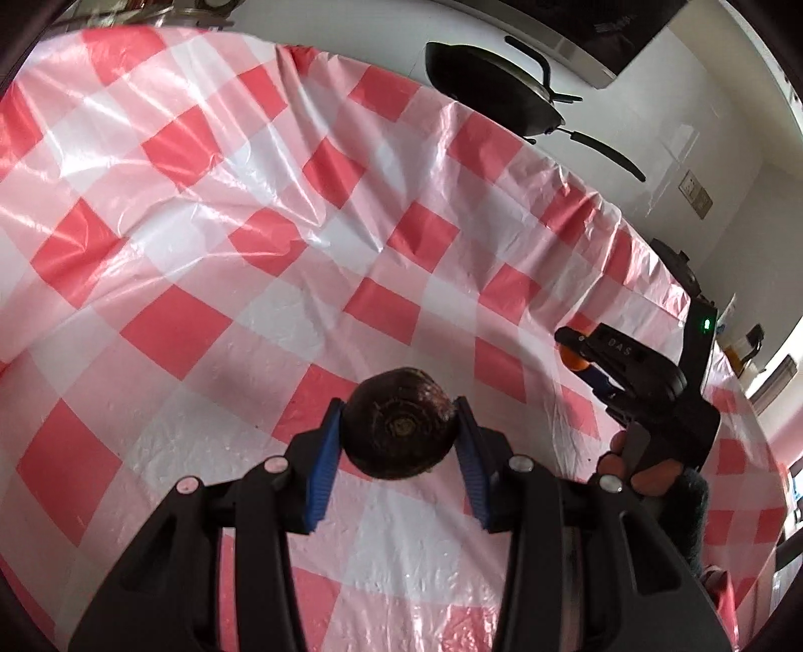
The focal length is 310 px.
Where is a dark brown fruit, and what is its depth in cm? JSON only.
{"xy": [400, 422], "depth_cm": 9.8}
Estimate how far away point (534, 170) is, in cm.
24.2
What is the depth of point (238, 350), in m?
0.158
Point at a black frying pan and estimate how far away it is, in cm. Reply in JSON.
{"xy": [478, 77], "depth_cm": 36.7}
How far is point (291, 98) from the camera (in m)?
0.219
